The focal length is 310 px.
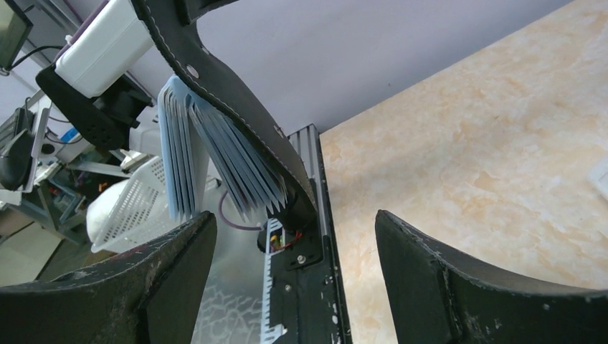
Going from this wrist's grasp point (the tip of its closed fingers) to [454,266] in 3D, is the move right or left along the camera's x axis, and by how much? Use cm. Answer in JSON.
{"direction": "right", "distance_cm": 4.4}

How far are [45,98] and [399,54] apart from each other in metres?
0.697

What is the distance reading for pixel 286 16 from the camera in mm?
638

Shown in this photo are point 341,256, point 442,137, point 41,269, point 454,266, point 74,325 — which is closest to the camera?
point 74,325

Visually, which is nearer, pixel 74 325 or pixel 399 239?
pixel 74 325

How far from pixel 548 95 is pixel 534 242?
265 mm

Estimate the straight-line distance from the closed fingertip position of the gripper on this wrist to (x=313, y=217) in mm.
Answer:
422

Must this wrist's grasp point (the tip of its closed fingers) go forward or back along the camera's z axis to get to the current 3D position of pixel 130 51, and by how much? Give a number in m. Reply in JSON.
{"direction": "forward", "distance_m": 0.207}

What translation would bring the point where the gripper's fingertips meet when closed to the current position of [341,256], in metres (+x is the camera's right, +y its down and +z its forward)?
(0.063, 0.110, 0.344)

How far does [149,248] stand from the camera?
0.317 feet

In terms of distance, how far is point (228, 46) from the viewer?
672mm

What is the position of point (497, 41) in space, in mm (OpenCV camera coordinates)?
(400, -273, 632)

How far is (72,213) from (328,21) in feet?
11.915

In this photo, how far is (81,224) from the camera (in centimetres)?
323.7

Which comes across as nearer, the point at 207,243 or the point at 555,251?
the point at 207,243

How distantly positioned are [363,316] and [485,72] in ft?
1.660

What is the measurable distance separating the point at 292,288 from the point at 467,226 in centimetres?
27.4

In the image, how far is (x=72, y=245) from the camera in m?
3.343

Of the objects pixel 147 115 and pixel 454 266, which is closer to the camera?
pixel 454 266

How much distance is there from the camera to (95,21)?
13.17 inches

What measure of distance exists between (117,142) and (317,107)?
0.471 metres

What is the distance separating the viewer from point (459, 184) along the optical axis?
464 mm

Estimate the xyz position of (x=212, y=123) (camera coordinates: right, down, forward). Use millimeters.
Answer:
(-49, -27, 165)

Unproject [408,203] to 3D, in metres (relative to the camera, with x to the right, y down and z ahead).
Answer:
(0.165, 0.047, 0.491)

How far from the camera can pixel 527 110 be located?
485 mm

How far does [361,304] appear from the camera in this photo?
1.393ft

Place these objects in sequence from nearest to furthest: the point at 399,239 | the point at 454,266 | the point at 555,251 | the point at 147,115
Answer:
the point at 454,266 → the point at 399,239 → the point at 555,251 → the point at 147,115
